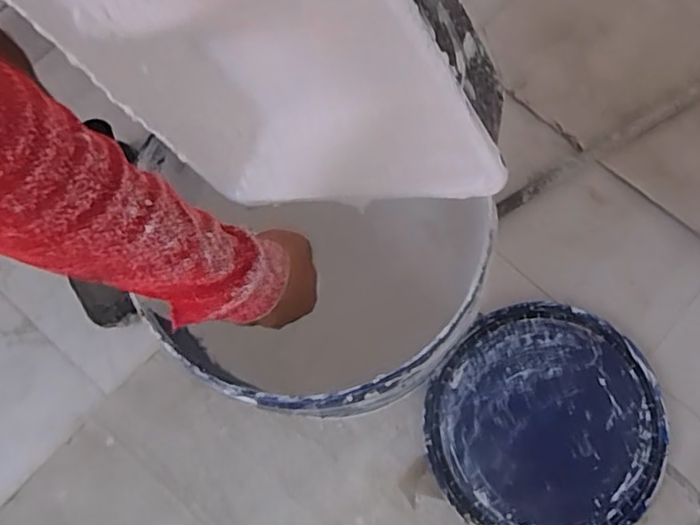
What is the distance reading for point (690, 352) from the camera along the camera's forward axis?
79.6 cm

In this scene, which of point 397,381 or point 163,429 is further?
point 163,429

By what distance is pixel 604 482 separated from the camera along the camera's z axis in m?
0.740

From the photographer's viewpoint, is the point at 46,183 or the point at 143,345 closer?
the point at 46,183

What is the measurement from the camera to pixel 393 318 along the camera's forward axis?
90.7cm

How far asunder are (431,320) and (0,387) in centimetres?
58.0

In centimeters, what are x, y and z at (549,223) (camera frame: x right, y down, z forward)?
(29.0, -5.6, 84.7)

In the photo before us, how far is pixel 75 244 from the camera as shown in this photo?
0.323 meters

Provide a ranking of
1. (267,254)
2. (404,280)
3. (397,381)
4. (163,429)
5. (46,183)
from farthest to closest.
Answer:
(404,280)
(163,429)
(397,381)
(267,254)
(46,183)

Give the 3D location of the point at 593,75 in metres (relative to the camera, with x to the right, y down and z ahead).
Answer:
(0.380, -0.291, 0.907)

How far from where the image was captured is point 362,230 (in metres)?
0.929

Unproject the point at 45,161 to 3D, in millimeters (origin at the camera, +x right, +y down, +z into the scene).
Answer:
(-131, -44, 295)

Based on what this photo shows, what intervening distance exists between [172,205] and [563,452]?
61.6 cm

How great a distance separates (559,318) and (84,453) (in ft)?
2.114

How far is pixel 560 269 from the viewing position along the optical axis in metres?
0.829

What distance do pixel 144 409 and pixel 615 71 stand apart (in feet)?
2.736

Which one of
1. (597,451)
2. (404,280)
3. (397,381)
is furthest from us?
(404,280)

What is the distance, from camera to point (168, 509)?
2.649 feet

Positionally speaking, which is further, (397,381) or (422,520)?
(422,520)

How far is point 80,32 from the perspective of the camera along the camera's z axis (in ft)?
1.548

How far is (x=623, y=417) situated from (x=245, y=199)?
55.6cm

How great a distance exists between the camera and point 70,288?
2.947 ft

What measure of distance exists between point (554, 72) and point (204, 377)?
0.718m
